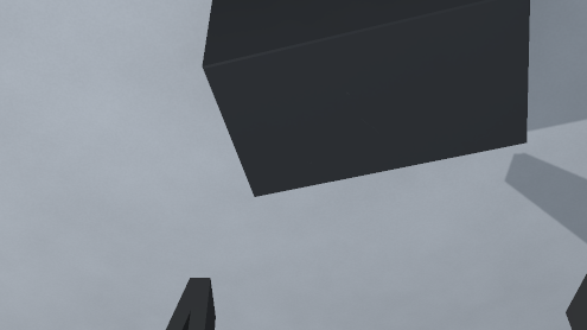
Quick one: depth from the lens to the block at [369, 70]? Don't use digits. Fourteen centimetres.
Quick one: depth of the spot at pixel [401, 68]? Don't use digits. Fourteen centimetres.
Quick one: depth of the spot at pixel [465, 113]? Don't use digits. Fifteen centimetres.
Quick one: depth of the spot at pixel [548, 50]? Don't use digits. Eighteen centimetres.
